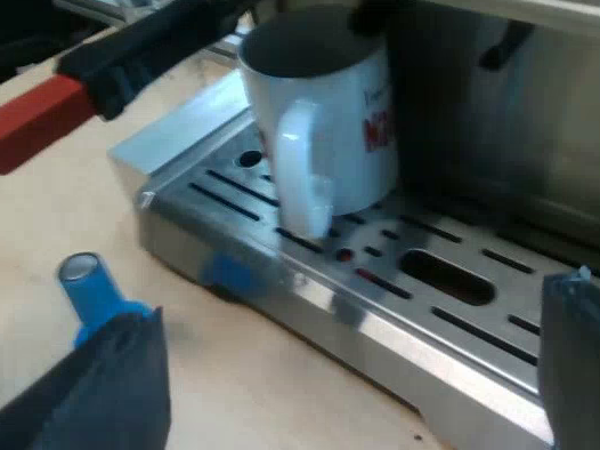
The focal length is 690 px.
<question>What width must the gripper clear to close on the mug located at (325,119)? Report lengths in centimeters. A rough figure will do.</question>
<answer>7</answer>
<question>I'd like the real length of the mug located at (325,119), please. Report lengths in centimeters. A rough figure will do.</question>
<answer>12</answer>
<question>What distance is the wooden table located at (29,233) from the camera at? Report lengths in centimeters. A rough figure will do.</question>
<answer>53</answer>
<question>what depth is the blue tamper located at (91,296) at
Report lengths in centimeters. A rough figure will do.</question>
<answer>38</answer>
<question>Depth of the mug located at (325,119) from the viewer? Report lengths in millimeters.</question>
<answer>360</answer>
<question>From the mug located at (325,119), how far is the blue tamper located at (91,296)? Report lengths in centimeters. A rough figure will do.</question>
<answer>16</answer>
